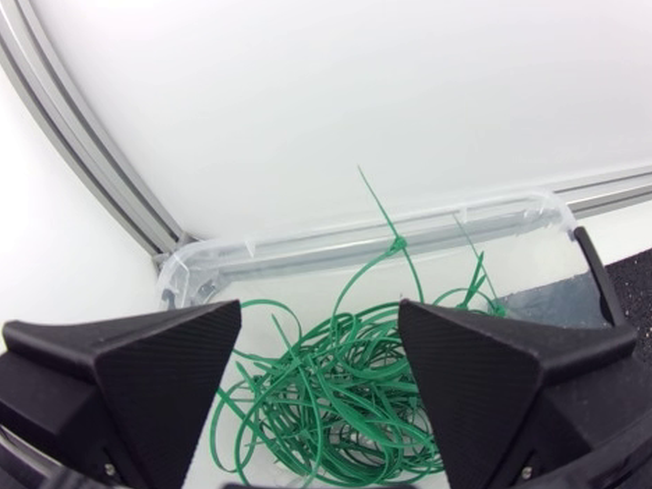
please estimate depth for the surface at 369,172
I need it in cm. 32.9 cm.
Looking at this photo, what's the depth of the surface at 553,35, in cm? It's 18.8 cm away.
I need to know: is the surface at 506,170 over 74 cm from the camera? no
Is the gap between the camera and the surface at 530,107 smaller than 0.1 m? no
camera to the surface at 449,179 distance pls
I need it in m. Around 0.338 m.
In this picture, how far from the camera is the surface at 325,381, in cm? It's 20.1 cm away.
